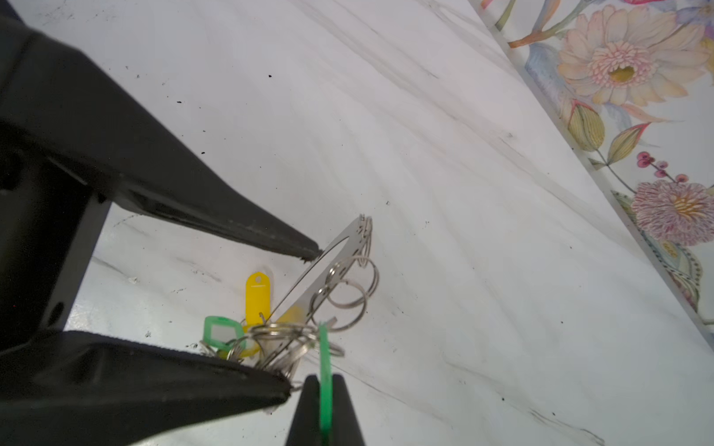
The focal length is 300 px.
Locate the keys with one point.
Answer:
[284,356]

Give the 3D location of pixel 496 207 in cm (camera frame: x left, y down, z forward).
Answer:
(-16.4, -1.8, 38.3)

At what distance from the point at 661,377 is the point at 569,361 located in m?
0.132

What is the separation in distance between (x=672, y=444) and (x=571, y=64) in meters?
0.443

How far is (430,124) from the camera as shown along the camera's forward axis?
0.380 metres

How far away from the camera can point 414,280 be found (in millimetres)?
325

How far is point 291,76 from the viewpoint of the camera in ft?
1.092

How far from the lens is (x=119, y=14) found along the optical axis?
28.3 cm

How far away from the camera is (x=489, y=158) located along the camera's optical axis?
397 millimetres

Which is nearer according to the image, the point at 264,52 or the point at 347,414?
the point at 347,414

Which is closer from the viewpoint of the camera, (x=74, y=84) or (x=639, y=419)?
(x=74, y=84)

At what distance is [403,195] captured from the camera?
0.344 meters

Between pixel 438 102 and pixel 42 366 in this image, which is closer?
pixel 42 366

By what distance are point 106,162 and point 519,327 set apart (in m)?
0.394

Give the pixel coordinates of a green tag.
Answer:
(325, 356)

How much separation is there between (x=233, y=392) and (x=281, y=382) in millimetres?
18

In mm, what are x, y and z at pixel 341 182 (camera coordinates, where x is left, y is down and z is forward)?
(19, -41, 323)

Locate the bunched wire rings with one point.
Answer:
[349, 286]

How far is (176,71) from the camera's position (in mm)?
290

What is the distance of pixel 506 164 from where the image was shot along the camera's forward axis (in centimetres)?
40.4
